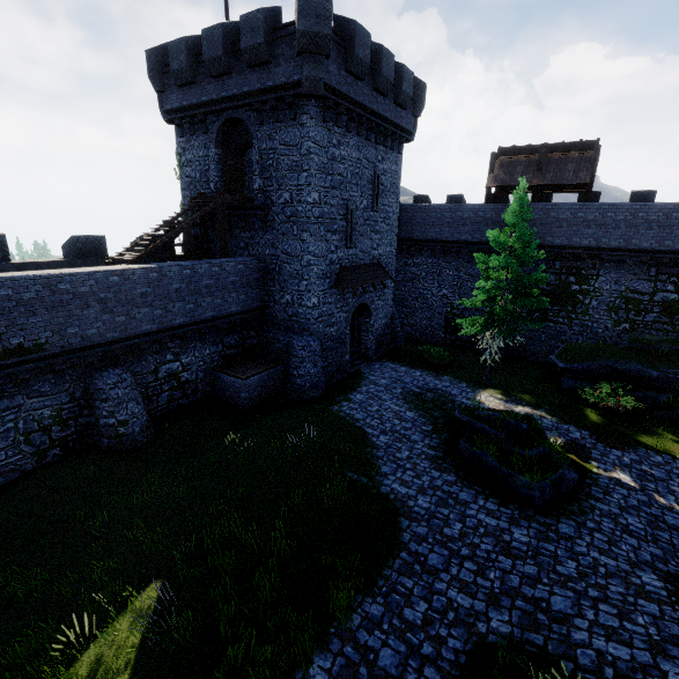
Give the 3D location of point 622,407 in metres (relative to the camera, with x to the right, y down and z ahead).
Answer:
(14.29, 3.44, 18.48)

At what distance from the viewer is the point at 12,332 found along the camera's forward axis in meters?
11.4

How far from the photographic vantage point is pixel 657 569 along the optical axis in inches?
358

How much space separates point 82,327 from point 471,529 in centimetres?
1418

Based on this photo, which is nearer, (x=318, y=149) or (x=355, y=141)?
(x=318, y=149)

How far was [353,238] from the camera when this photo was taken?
813 inches

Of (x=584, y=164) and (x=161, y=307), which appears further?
(x=584, y=164)

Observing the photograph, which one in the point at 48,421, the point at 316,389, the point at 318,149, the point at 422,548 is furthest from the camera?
the point at 316,389

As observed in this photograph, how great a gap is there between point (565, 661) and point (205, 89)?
80.5 ft

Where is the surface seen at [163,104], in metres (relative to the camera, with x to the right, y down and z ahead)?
(-9.61, -12.84, 20.56)

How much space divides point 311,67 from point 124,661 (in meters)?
19.6

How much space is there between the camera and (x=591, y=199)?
25.8 m

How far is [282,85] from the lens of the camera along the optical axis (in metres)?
16.2

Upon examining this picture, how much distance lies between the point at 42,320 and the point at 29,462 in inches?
197

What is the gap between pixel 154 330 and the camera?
15.2 metres

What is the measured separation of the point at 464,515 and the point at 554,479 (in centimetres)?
335

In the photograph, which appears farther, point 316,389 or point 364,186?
point 364,186

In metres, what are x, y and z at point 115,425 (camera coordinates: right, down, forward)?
(-8.43, 3.22, 13.93)

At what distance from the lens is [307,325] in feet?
63.2

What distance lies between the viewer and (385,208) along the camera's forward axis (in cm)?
2345

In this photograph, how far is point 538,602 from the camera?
8097 millimetres

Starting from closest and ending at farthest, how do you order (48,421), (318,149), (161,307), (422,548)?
(422,548) < (48,421) < (161,307) < (318,149)

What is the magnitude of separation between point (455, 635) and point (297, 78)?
19.4 m
